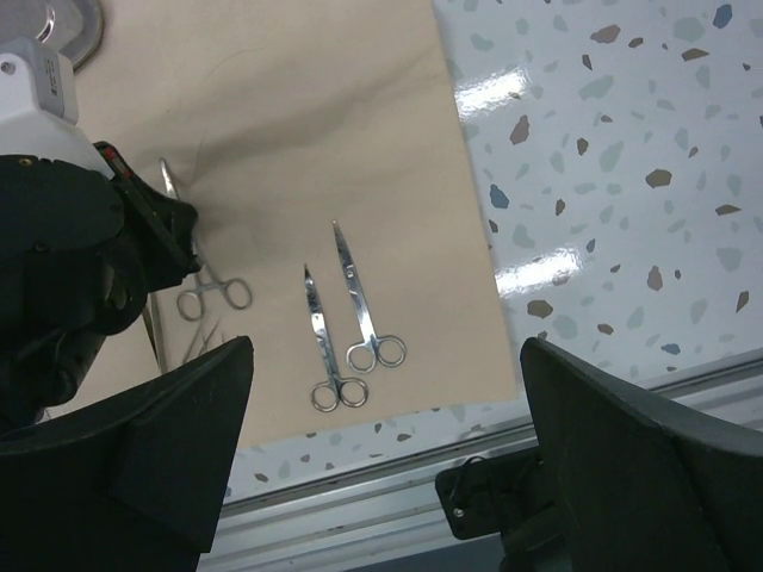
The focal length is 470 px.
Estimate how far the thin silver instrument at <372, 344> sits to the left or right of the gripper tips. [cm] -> Left 1.5 centimetres
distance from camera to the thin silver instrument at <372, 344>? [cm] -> Approx. 41.2 centimetres
